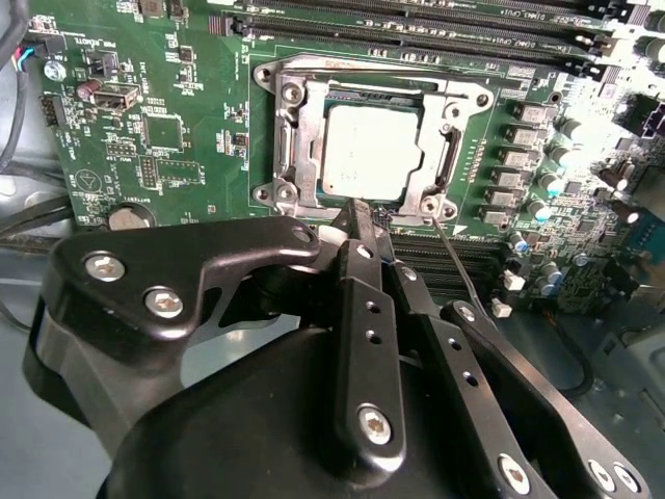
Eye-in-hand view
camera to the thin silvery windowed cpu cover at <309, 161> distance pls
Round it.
0.19 meters
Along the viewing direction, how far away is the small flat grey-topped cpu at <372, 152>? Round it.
0.18 meters
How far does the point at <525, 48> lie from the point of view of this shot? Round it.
0.17 meters
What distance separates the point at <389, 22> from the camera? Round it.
0.16 meters
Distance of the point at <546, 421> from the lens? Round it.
0.09 meters
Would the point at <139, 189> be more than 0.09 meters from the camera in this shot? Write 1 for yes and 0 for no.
1
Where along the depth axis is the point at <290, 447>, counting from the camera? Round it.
0.06 meters
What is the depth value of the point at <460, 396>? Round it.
0.08 meters
